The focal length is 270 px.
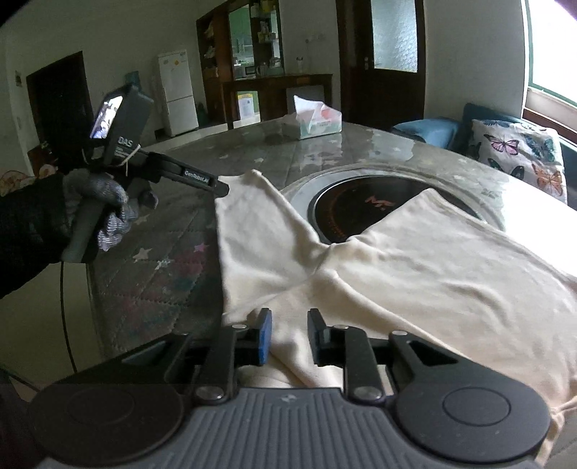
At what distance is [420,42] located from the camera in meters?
1.363

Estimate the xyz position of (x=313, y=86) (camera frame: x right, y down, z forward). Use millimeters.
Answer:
(245, -1637, 2316)

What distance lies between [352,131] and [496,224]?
44.9cm

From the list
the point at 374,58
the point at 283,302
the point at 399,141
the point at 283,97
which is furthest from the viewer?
the point at 283,97

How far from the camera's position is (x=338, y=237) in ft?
0.935

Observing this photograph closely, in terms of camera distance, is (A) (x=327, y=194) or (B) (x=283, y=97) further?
(B) (x=283, y=97)

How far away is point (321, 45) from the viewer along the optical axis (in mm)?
2022

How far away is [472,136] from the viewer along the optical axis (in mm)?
1211

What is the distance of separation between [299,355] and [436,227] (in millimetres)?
224

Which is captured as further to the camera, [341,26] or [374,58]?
[374,58]

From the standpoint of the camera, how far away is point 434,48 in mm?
1314

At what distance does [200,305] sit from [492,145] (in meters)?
1.567

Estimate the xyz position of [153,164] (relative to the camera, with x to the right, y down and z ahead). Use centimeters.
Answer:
(-13.8, -8.8, 24.0)

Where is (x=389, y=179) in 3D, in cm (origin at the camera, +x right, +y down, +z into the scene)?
(15.8, -11.1, 39.0)

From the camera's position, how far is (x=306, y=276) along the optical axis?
0.739 ft

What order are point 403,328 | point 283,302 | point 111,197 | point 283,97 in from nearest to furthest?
point 403,328
point 283,302
point 111,197
point 283,97

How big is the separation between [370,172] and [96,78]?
454.4 cm

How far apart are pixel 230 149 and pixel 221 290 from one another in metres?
0.426

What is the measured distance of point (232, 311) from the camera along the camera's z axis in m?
0.200

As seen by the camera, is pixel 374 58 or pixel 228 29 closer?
pixel 374 58

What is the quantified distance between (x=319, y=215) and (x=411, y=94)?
2187 millimetres

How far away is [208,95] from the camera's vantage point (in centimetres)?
394.2

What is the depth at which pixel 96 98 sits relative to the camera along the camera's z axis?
281.5 centimetres
